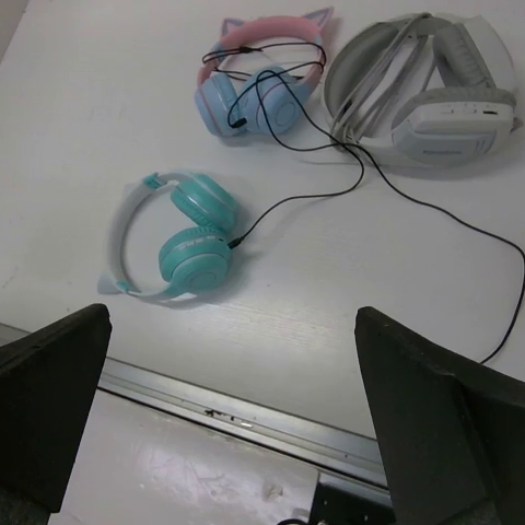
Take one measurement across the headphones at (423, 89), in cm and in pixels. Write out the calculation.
Physical span ≈ 21.1 cm
Edges: (325, 84), (514, 95)
Span in the image = √((514 − 325)² + (95 − 84)²) = 189 px
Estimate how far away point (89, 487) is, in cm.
52.1
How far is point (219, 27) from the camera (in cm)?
68.4
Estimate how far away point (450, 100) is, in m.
0.415
